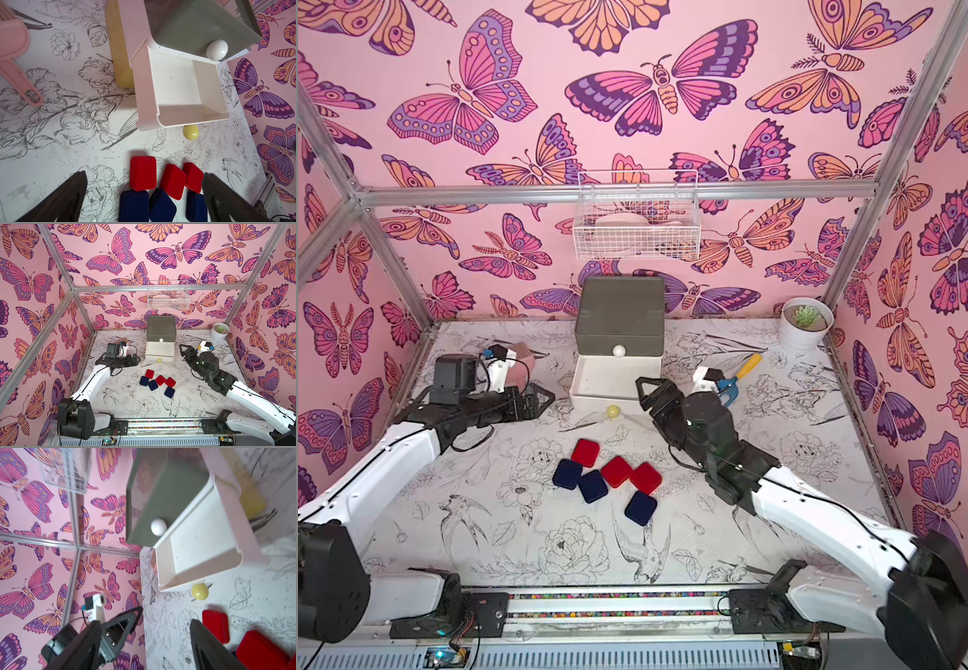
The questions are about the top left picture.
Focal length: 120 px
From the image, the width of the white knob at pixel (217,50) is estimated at 1 in.
